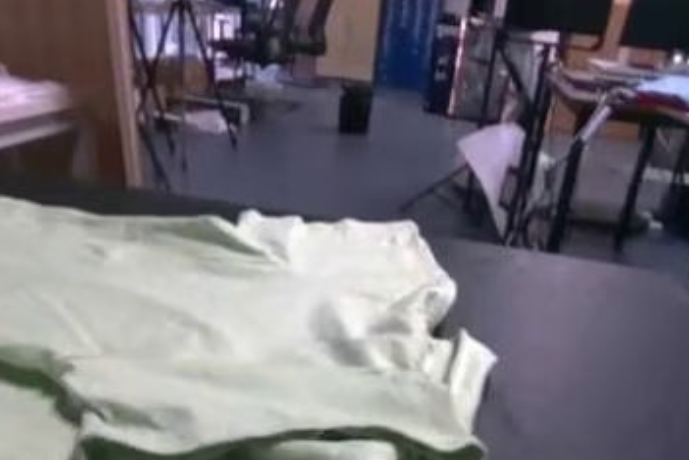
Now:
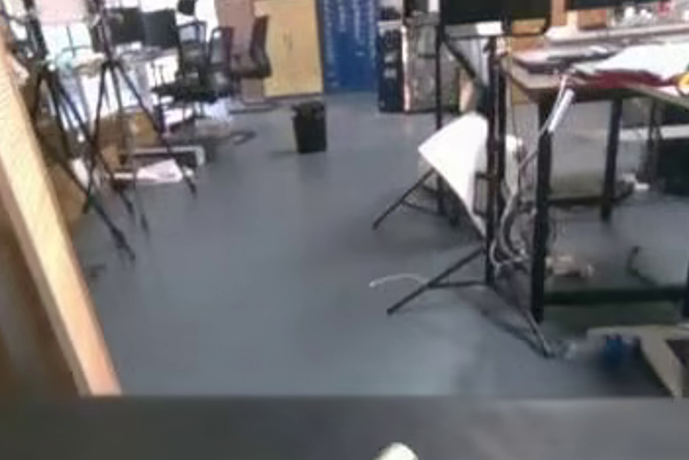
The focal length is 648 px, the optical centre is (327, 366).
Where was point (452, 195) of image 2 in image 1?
[480, 193]
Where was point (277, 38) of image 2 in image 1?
[338, 21]
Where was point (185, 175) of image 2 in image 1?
[228, 129]
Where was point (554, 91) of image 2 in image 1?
[593, 105]
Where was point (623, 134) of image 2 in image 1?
[648, 173]
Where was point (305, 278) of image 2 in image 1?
hidden
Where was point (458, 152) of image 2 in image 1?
[494, 149]
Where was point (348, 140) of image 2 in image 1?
[389, 129]
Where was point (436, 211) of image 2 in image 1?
[462, 208]
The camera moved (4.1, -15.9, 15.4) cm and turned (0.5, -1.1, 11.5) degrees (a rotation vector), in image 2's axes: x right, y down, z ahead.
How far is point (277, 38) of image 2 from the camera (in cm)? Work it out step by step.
Same point in image 1: (338, 21)
Lens distortion: small
Corrected for the turn = (338, 21) rotated by (-0.5, 1.1, -11.5) degrees = (282, 32)
Disparity in y = 32 − 38 = -6 px, too small to triangulate
Depth by eye ≈ 649.9 cm
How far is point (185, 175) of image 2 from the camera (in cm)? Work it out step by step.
Same point in image 1: (228, 129)
Lens distortion: small
Corrected for the turn = (228, 129) rotated by (-0.5, 1.1, -11.5) degrees = (197, 159)
Disparity in y = 159 − 175 = -16 px
Pixels from centre = 159 − 366 = -207 px
Depth = (focal length × move down − pixels from centre × move ahead) / disparity = (648 × (-15.9) − (-207) × 15.4) / (-16) = (-10303.2 − (-3187.8)) / (-16) = -7115.4 / (-16) = 444.7 cm
